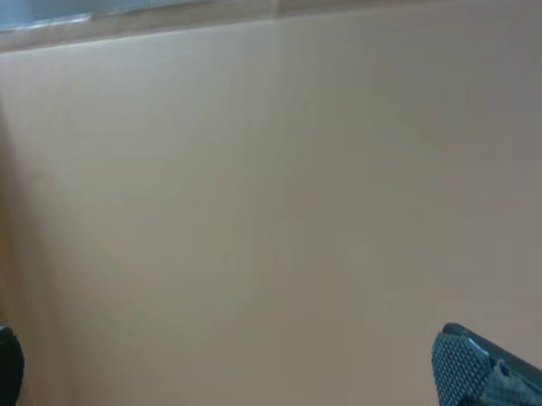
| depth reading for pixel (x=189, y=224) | 25.1 inches |
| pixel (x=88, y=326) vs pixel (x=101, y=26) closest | Pixel (x=101, y=26) |
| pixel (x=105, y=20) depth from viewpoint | 22.6 inches |
